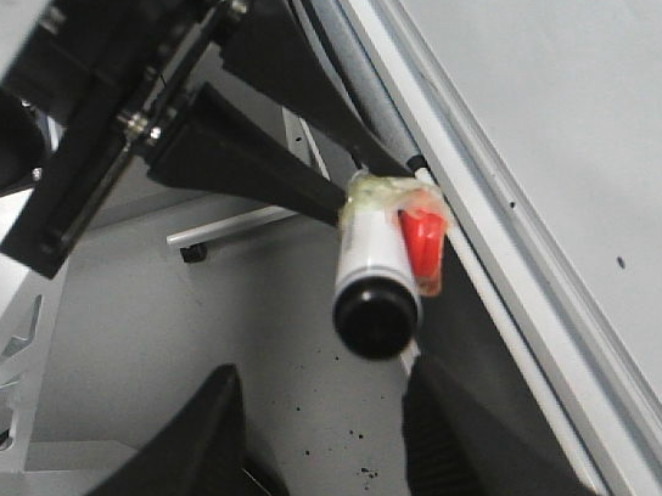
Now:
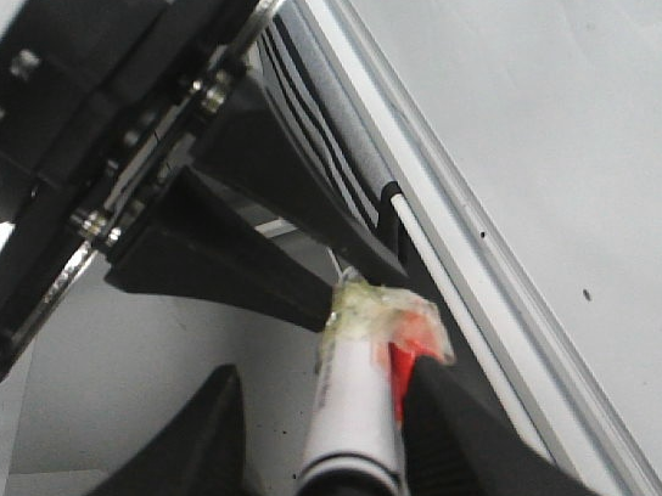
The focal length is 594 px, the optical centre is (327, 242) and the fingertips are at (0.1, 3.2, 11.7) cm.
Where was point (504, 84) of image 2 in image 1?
[542, 47]
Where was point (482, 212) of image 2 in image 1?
[513, 182]
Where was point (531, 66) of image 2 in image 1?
[571, 26]
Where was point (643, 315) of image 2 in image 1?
out of view
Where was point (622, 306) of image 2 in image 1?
[659, 274]
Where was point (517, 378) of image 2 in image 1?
[541, 348]
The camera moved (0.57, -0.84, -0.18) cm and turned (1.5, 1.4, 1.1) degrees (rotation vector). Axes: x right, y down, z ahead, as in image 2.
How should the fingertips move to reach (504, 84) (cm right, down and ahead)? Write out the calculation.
In image 1: (542, 47)
Lens distortion: small
With the camera's turn undone = (542, 47) rotated by (-1.5, -1.4, -1.1) degrees = (520, 62)
Disparity in y = 62 - 84 = -22 px
Pixels from centre = 62 - 242 = -180 px
Depth = (focal length * move down - pixels from centre * move ahead) / disparity = (594 * (-0.84) - (-180) * (-0.18)) / (-22) = (-498.96 - 32.4) / (-22) = -531.36 / (-22) = 24.2 cm
Right of the camera = (x - centre x) * depth / focal length = (504 - 327) * 24.2 / 594 = 7.2 cm
Down from the camera = (y - centre y) * depth / focal length = (84 - 242) * 24.2 / 594 = -6.4 cm
Offset = (right, down, depth) - fingertips = (7.2, -6.4, 24.2) - (0.1, 3.2, 11.7) = (7.1, -9.6, 12.5) cm
If I closed now, would that point be between the fingertips? no
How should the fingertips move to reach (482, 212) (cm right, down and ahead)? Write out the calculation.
In image 1: (513, 182)
Lens distortion: small
With the camera's turn undone = (513, 182) rotated by (-1.5, -1.4, -1.1) degrees = (496, 195)
Disparity in y = 195 - 212 = -17 px
Pixels from centre = 195 - 242 = -47 px
Depth = (focal length * move down - pixels from centre * move ahead) / disparity = (594 * (-0.84) - (-47) * (-0.18)) / (-17) = (-498.96 - 8.46) / (-17) = -507.42 / (-17) = 29.8 cm
Right of the camera = (x - centre x) * depth / focal length = (482 - 327) * 29.8 / 594 = 7.8 cm
Down from the camera = (y - centre y) * depth / focal length = (212 - 242) * 29.8 / 594 = -1.5 cm
Offset = (right, down, depth) - fingertips = (7.8, -1.5, 29.8) - (0.1, 3.2, 11.7) = (7.7, -4.7, 18.1) cm
If I closed now, would that point be between the fingertips? no
